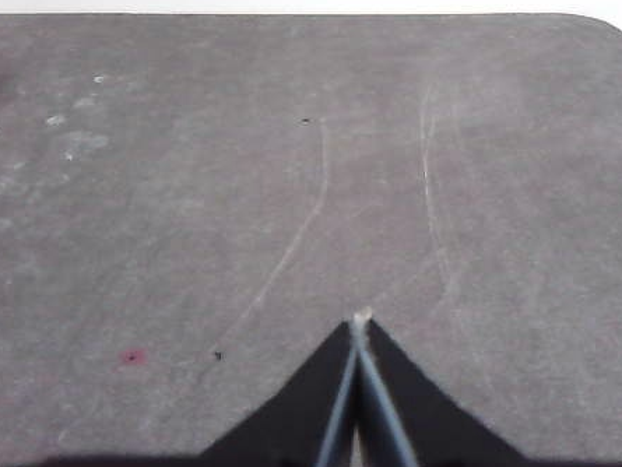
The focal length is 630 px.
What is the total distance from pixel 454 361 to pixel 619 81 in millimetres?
415

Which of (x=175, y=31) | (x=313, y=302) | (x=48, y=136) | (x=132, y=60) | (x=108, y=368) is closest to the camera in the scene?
(x=108, y=368)

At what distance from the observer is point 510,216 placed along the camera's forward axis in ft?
1.267

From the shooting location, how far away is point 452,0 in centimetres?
72.0

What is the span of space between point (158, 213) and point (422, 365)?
188mm

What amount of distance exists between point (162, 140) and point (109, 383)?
227mm

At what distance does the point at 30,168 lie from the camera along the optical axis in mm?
428

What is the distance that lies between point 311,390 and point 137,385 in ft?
0.653

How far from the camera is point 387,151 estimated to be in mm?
453

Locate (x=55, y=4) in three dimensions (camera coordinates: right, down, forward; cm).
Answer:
(-27.5, -24.8, 70.1)

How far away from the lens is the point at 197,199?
0.399 m

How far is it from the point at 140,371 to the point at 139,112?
273mm

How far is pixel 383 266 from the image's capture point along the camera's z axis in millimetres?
345

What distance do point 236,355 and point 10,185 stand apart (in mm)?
213

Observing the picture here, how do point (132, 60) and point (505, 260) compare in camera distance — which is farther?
point (132, 60)

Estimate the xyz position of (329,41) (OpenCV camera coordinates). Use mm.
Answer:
(19, -201, 654)

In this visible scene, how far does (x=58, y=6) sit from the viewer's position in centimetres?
70.3

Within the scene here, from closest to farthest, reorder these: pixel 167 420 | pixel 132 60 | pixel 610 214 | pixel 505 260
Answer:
pixel 167 420
pixel 505 260
pixel 610 214
pixel 132 60

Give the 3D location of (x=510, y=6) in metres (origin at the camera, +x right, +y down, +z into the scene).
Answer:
(0.237, -0.270, 0.728)

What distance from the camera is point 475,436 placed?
0.275ft

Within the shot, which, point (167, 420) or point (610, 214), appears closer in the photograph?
point (167, 420)

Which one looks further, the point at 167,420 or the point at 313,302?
the point at 313,302

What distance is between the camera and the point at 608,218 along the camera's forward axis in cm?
38.3
